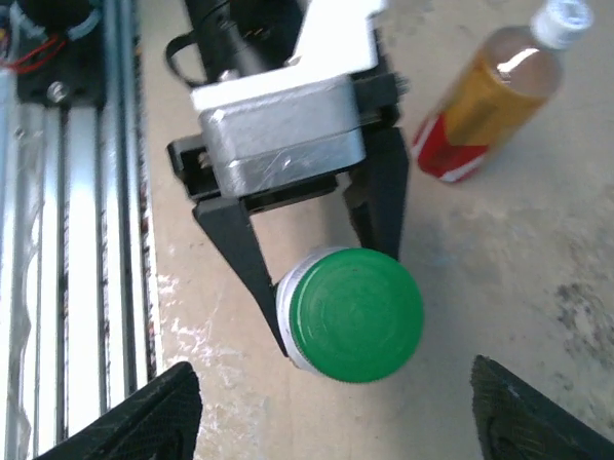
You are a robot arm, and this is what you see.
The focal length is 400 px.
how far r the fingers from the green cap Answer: 2.3 cm
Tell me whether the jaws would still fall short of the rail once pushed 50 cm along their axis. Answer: no
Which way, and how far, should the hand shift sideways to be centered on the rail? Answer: left: 21.7 cm
